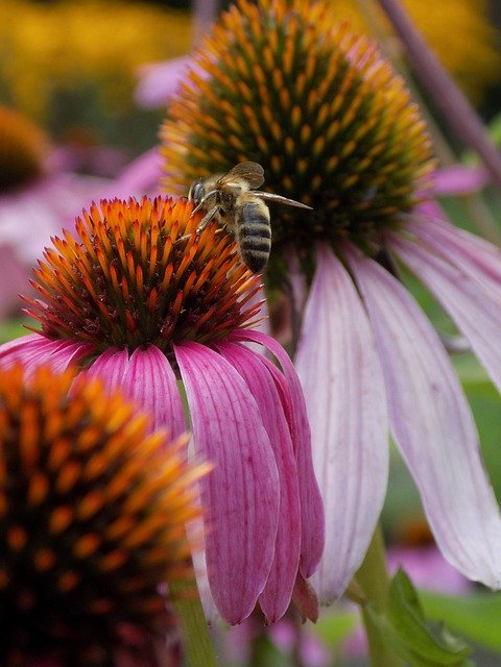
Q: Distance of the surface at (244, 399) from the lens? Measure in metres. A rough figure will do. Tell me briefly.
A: Approximately 0.21 m.
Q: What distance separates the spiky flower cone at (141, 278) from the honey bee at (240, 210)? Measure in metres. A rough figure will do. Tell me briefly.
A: The distance is about 0.03 m.
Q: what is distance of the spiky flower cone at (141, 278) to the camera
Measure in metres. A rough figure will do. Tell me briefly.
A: Roughly 0.23 m from the viewpoint.
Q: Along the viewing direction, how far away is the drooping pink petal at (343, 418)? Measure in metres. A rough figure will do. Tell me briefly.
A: About 0.24 m from the camera.
